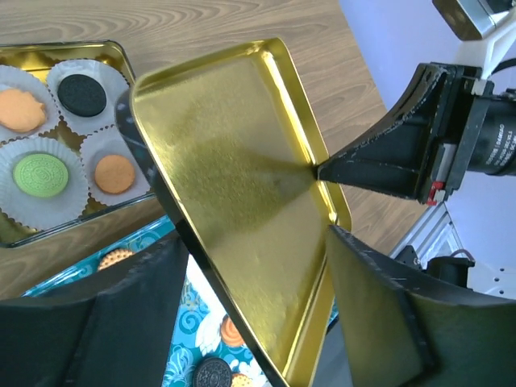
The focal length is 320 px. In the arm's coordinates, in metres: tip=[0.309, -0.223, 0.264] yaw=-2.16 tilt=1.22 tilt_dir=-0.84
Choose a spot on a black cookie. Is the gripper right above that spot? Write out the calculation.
Black cookie: pixel (81, 94)
Going straight down, the gripper lands at: (233, 238)
Offset right in the picture ≈ -0.077 m
Offset up in the picture ≈ 0.172 m
Picture right, in the arm's axes = (cos(yaw), sin(yaw)) = (cos(-2.16), sin(-2.16)) = (-0.556, -0.831)
Picture up, in the arm's axes = (-sin(yaw), cos(yaw)) = (0.831, -0.556)
Move = offset right × picture right + offset up × picture up = -0.077 × (-0.556, -0.831) + 0.172 × (0.831, -0.556) = (0.186, -0.032) m
Target = tip + move = (0.309, -0.223) + (0.186, -0.032) = (0.495, -0.255) m
Distance to move = √(0.186² + (-0.032)²) = 0.189 m
Lined up (within 0.02 m)? 0.189 ≥ 0.02, so no
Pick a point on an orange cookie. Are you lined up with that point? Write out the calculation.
Orange cookie: pixel (115, 173)
Going straight down, the gripper lands at: (233, 238)
Offset right in the picture ≈ -0.031 m
Offset up in the picture ≈ 0.093 m
Picture right, in the arm's axes = (cos(yaw), sin(yaw)) = (cos(-2.16), sin(-2.16)) = (-0.556, -0.831)
Picture up, in the arm's axes = (-sin(yaw), cos(yaw)) = (0.831, -0.556)
Move = offset right × picture right + offset up × picture up = -0.031 × (-0.556, -0.831) + 0.093 × (0.831, -0.556) = (0.095, -0.026) m
Target = tip + move = (0.309, -0.223) + (0.095, -0.026) = (0.404, -0.249) m
Distance to move = √(0.095² + (-0.026)²) = 0.098 m
Lined up (within 0.02 m)? 0.098 ≥ 0.02, so no
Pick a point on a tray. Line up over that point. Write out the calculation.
Tray: pixel (234, 112)
Going straight down, the gripper lands at: (233, 238)
Offset right in the picture ≈ 0.003 m
Offset up in the picture ≈ 0.080 m
Picture right, in the arm's axes = (cos(yaw), sin(yaw)) = (cos(-2.16), sin(-2.16)) = (-0.556, -0.831)
Picture up, in the arm's axes = (-sin(yaw), cos(yaw)) = (0.831, -0.556)
Move = offset right × picture right + offset up × picture up = 0.003 × (-0.556, -0.831) + 0.080 × (0.831, -0.556) = (0.065, -0.047) m
Target = tip + move = (0.309, -0.223) + (0.065, -0.047) = (0.374, -0.270) m
Distance to move = √(0.065² + (-0.047)²) = 0.080 m
Lined up to begin with (within 0.02 m)? 0.080 ≥ 0.02, so no
